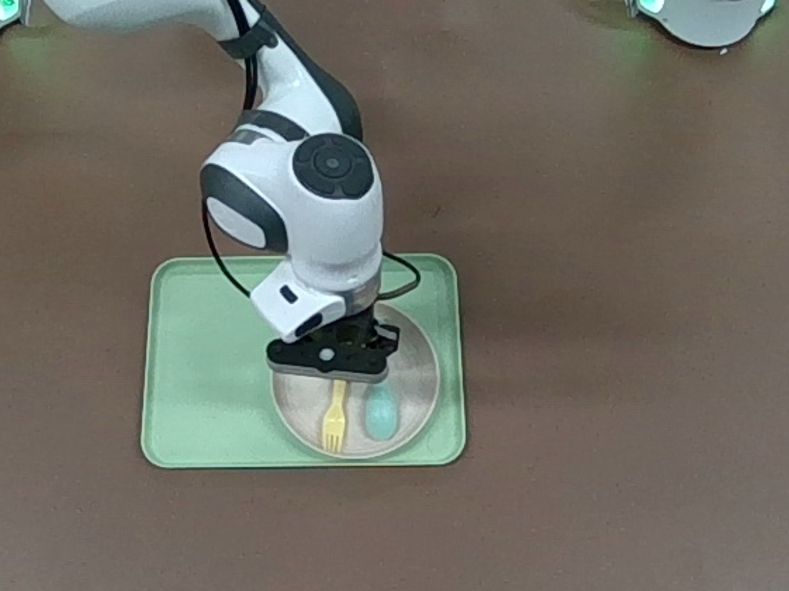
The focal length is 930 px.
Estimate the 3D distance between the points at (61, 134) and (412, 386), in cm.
58.8
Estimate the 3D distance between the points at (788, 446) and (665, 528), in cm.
18.0
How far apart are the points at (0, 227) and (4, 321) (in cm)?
13.3
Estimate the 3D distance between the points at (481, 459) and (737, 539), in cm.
29.7
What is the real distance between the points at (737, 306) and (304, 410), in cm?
55.2
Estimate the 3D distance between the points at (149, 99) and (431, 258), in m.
0.451
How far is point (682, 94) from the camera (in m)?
1.258
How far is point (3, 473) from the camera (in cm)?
109.2
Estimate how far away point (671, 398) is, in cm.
110.8
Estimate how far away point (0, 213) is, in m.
1.216
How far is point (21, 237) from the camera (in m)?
1.205
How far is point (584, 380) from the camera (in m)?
1.112
